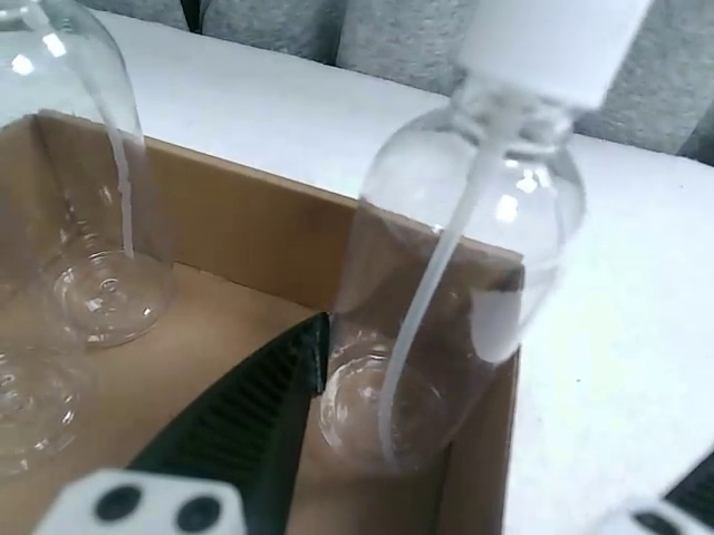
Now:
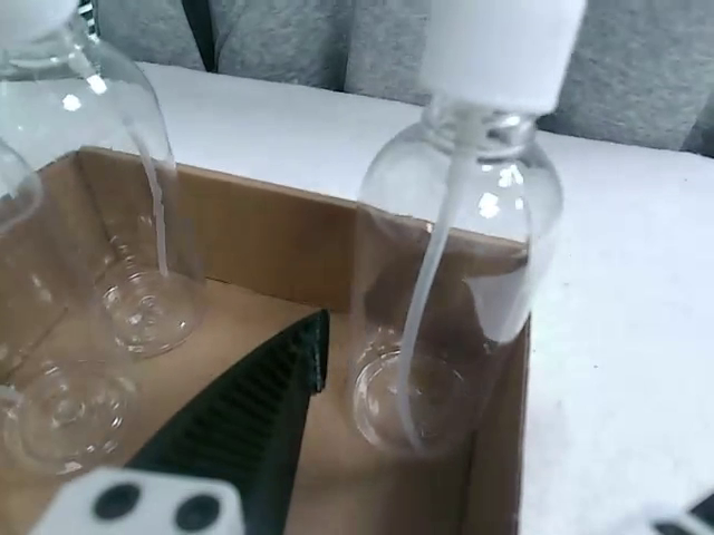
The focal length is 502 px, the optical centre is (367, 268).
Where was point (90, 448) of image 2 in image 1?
[39, 446]
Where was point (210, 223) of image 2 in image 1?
[183, 204]
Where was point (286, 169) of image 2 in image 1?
[270, 146]
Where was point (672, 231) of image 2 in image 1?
[664, 240]
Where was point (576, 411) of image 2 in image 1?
[559, 428]
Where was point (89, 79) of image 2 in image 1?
[46, 39]
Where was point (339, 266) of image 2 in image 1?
[322, 260]
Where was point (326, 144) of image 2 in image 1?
[314, 121]
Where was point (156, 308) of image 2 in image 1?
[119, 292]
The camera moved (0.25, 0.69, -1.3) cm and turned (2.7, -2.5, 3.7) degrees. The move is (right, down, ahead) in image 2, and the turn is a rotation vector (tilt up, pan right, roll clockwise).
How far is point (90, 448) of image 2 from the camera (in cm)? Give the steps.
Match in image 1: (39, 446)
Lens distortion: small
Without the rotation = (39, 446) rotated by (-2.7, 2.5, -3.7) degrees = (76, 488)
Parallax in y = 488 - 448 = 40 px
Pixels from centre = 488 - 268 = 220 px
Depth = (focal length · move down - pixels from centre · move ahead) / parallax = (502 · 0.69 - 220 · (-1.3)) / 40 = (346.38 - (-286)) / 40 = 632.38 / 40 = 15.8 cm
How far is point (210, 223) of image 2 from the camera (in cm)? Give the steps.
Match in image 1: (183, 204)
Lens distortion: small
Without the rotation = (183, 204) rotated by (-2.7, 2.5, -3.7) degrees = (205, 240)
Parallax in y = 240 - 223 = 17 px
Pixels from centre = 240 - 268 = -28 px
Depth = (focal length · move down - pixels from centre · move ahead) / parallax = (502 · 0.69 - (-28) · (-1.3)) / 17 = (346.38 - 36.4) / 17 = 309.98 / 17 = 18.2 cm
